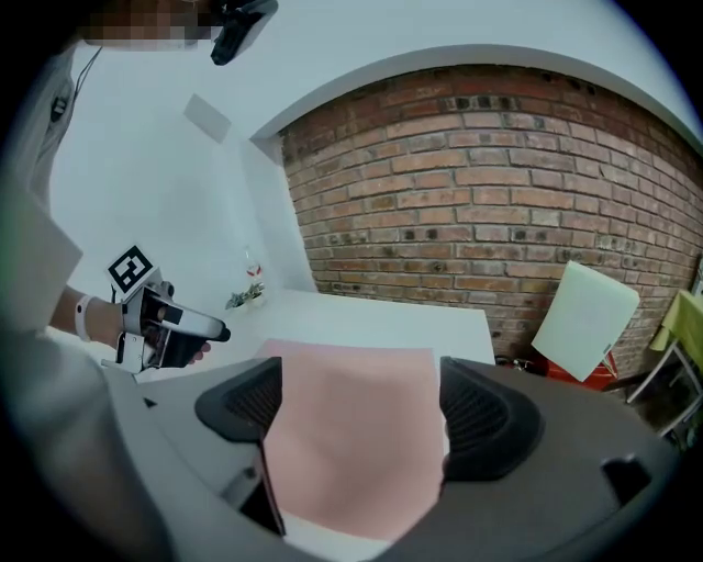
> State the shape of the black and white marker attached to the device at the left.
Square, tilted like a diamond
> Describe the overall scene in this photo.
A gripper with dark ridged fingers is held over a white table with a flat pink sheet or mat on it. Behind the table is a brick wall beside white walls, with a small green plant toward the left. A person at the left holds another hand-held device with a black and white marker on it.
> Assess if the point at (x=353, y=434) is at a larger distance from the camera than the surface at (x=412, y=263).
No
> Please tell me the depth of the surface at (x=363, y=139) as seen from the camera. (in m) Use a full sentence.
From the viewpoint of this photo, the surface at (x=363, y=139) is 0.476 m away.
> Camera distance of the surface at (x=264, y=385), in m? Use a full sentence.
From the look of it, the surface at (x=264, y=385) is 0.064 m from the camera.
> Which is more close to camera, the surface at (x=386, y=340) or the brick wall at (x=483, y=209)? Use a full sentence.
Depth-wise, of the surface at (x=386, y=340) and the brick wall at (x=483, y=209), the nearer is the surface at (x=386, y=340).
